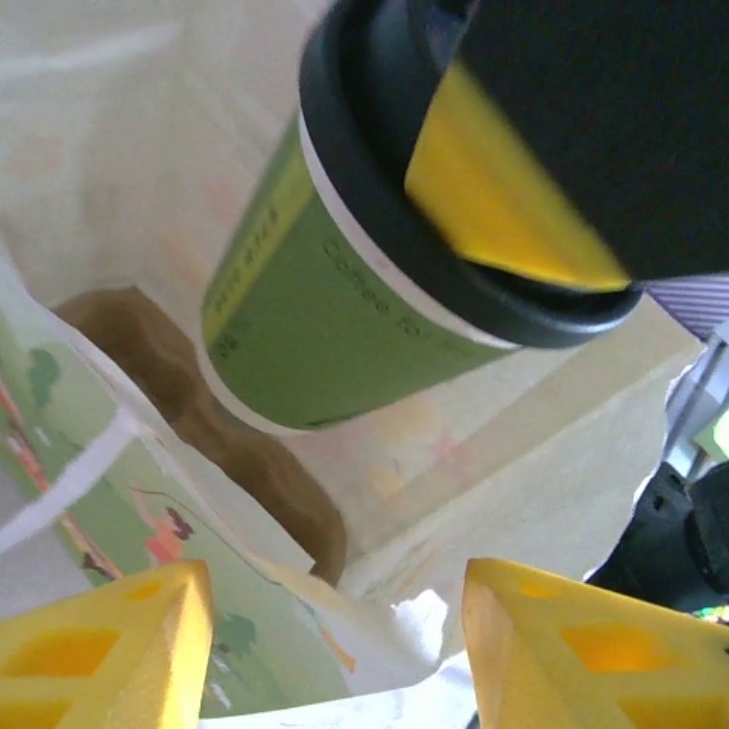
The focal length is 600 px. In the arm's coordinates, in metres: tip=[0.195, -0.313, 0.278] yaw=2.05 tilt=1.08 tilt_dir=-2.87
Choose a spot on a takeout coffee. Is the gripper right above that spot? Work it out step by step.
Takeout coffee: pixel (310, 304)
Where the gripper would land: (147, 709)
Error right in the image ≈ -0.005 m (measured in the arm's xy plane; from this camera angle, the point appears right of the landing spot)
Error up in the image ≈ 0.058 m
Image right, in the arm's axes = (cos(yaw), sin(yaw)) = (cos(2.05), sin(2.05)) = (-0.461, 0.887)
Image up, in the arm's axes = (-sin(yaw), cos(yaw)) = (-0.887, -0.461)
Move = error right * image right + error up * image up = -0.005 * (-0.461, 0.887) + 0.058 * (-0.887, -0.461) = (-0.049, -0.031) m
Target = tip + move = (0.195, -0.313) + (-0.049, -0.031) = (0.146, -0.344) m
Distance to move = sqrt((-0.049)^2 + (-0.031)^2) = 0.058 m
Lined up (within 0.02 m)? 0.058 >= 0.02, so no
